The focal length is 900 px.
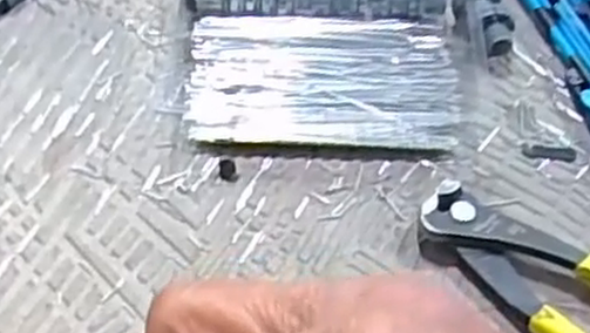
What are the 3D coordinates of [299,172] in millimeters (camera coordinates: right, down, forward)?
(2, 3, 398)

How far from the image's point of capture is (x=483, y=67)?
43.4cm

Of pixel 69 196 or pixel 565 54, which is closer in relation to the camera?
pixel 69 196

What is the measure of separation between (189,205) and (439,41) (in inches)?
5.83

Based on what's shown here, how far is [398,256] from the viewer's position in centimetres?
37.0

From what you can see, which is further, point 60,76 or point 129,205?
point 60,76

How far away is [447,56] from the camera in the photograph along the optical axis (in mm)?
432

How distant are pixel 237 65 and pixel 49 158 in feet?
0.33

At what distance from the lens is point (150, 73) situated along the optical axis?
1.435 feet

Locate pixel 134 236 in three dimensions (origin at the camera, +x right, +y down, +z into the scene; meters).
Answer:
(-0.067, 0.029, 0.376)

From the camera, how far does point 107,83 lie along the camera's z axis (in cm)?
43.3

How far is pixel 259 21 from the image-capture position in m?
0.45

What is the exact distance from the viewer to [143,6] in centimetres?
47.0

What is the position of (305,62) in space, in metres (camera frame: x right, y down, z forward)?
(0.005, -0.050, 0.437)

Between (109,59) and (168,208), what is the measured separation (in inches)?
3.90

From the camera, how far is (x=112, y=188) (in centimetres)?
39.2

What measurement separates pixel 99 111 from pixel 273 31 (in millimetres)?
96

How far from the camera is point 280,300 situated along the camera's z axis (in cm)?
16.9

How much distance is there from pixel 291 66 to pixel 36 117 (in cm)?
12.3

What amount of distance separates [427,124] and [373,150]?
0.091 feet

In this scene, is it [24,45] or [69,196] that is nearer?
[69,196]
